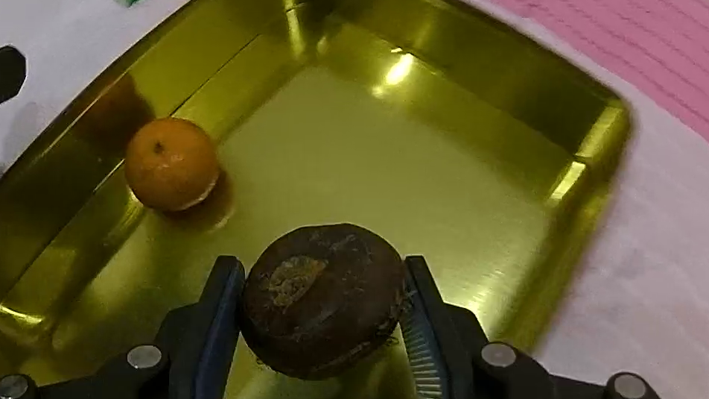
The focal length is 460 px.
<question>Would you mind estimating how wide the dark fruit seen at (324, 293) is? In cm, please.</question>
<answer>4.2 cm</answer>
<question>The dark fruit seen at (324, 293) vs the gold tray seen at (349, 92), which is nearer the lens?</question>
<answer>the dark fruit</answer>
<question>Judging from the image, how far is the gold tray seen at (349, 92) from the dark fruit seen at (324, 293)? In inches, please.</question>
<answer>5.1 in</answer>
